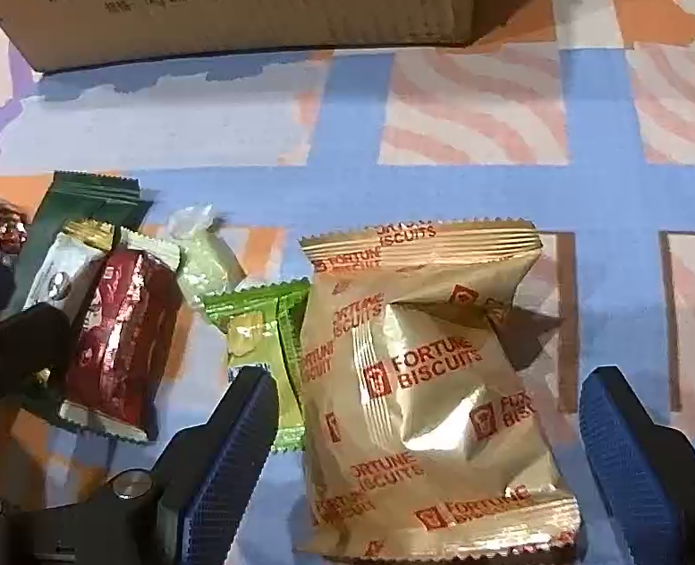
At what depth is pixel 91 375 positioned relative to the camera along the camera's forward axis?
0.504 ft

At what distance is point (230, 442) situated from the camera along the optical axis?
9.8 centimetres

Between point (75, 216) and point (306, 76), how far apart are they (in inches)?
4.13

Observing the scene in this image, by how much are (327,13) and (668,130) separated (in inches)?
5.10

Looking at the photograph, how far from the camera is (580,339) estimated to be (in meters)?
0.139

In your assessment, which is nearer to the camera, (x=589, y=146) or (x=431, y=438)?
(x=431, y=438)

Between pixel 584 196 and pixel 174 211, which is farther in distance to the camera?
pixel 174 211

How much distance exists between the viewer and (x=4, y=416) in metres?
0.177

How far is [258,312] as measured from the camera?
15.0cm

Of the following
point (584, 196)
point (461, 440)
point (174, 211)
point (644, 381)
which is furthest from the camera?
point (174, 211)

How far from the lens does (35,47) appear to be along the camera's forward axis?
23.4 cm

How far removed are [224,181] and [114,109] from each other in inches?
3.26

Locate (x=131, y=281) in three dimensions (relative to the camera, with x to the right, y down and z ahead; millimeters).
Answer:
(-67, 1, 162)

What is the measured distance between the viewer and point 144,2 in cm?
19.6

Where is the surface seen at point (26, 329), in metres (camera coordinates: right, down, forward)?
(-0.092, 0.016, 0.139)

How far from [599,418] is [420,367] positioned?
3.9 cm

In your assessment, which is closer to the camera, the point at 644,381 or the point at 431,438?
the point at 431,438

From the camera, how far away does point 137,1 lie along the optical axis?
0.196 m

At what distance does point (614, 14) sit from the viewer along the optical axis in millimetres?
182

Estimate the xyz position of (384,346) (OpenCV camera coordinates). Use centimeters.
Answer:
(0.7, 1.3, 11.5)

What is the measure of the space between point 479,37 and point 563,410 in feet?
0.463

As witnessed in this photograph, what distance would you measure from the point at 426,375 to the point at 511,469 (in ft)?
0.087

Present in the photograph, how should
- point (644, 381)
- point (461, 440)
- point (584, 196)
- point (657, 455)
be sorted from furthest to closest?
point (584, 196), point (644, 381), point (461, 440), point (657, 455)
